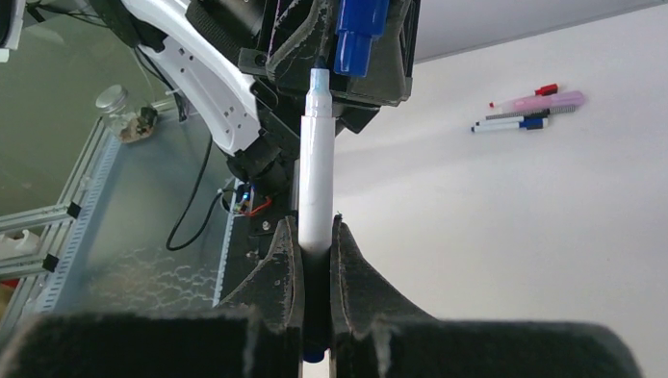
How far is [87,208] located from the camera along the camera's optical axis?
863 mm

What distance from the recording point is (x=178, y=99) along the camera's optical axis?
3.079ft

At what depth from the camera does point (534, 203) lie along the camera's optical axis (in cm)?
57.6

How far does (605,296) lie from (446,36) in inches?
22.20

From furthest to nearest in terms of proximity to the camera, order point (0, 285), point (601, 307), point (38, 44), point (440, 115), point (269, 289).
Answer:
point (38, 44), point (0, 285), point (440, 115), point (601, 307), point (269, 289)

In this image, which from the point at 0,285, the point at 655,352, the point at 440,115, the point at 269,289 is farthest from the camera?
the point at 0,285

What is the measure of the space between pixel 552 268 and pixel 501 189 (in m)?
0.133

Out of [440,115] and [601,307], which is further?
[440,115]

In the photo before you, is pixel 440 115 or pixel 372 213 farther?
pixel 440 115

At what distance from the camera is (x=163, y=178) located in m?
0.843

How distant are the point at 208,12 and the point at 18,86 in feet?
6.133

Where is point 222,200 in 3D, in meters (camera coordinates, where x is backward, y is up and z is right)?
(-0.754, -0.021, -0.203)

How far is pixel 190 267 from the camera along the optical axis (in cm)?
69.0

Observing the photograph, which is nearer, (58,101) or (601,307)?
(601,307)

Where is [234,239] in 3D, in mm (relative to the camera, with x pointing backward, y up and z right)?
(-694, -85, -168)

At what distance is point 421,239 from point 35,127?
1.826 m

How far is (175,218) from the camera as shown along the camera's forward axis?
0.766 m

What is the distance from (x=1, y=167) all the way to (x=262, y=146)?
5.704 feet

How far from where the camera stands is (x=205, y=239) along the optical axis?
28.11 inches

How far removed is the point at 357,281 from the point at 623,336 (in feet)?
1.650

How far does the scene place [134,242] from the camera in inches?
30.08

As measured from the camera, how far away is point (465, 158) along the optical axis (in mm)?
653

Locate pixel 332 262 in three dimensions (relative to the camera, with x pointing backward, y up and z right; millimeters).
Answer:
(-104, -18, 0)
